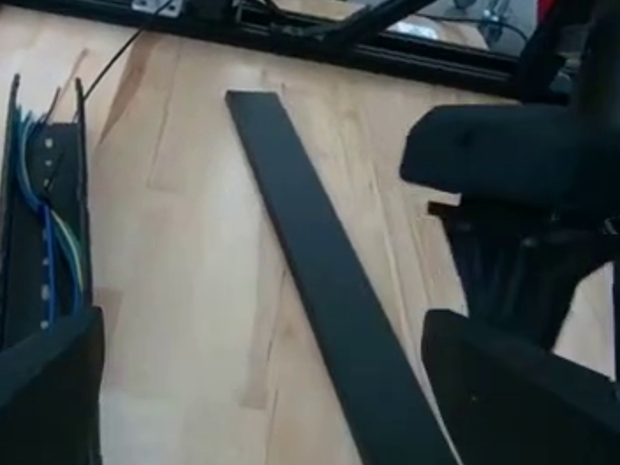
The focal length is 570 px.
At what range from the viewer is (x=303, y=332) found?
0.372 m

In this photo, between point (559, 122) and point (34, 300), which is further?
point (34, 300)

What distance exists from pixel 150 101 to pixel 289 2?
0.302 metres

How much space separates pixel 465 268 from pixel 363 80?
1.468ft

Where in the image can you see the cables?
(55, 245)

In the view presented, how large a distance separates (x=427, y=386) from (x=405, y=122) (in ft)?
0.996

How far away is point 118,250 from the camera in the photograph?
0.375m

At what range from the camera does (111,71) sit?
1.718 feet

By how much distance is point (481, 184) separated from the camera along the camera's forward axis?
0.601 ft

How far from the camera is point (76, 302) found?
0.328m

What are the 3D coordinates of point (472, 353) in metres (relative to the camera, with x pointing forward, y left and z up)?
(0.095, -0.025, -0.019)

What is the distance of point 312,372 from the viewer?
35.2 cm

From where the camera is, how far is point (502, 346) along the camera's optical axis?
0.094 meters

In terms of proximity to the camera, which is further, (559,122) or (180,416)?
(180,416)

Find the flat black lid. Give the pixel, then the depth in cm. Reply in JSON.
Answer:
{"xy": [333, 316], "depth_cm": 38.4}

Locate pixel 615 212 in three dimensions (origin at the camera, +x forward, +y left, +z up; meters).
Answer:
(0.190, -0.091, 0.006)

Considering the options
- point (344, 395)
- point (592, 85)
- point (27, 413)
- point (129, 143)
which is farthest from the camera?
point (129, 143)

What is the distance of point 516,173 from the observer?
0.578 feet
